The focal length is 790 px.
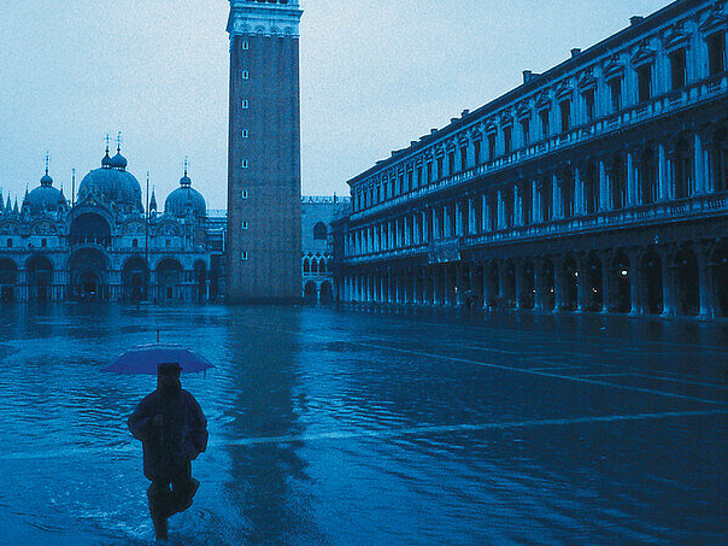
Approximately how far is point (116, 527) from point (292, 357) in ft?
40.8

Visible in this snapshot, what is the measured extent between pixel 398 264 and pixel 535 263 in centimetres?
2182

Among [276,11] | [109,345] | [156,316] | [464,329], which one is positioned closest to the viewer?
[109,345]

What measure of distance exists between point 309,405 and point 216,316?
3439 cm

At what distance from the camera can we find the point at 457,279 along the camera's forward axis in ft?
181

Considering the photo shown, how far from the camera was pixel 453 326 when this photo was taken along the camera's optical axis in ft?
104

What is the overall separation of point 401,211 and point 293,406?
180ft

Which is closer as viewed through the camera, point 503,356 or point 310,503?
point 310,503

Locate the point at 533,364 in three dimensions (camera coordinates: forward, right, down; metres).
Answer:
(16.22, 3.36, 1.82)

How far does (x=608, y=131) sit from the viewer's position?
37389 millimetres

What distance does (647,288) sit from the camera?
36.9m

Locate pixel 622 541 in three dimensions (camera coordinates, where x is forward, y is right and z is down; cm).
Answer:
(536, 167, 174)

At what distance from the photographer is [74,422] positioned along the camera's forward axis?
31.0ft

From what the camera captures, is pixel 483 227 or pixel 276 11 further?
pixel 276 11

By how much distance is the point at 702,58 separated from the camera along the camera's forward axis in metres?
32.0

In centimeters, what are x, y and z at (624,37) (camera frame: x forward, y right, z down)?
(3634, 1175, -1065)

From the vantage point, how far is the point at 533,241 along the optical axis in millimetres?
44293

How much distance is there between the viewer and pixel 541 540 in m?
5.39

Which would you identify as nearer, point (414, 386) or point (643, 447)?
point (643, 447)

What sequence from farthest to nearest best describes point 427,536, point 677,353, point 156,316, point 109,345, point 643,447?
point 156,316, point 109,345, point 677,353, point 643,447, point 427,536

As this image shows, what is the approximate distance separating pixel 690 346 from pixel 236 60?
2352 inches

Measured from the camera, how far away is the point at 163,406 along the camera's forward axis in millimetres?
5162

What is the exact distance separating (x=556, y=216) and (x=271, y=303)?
36.5 metres
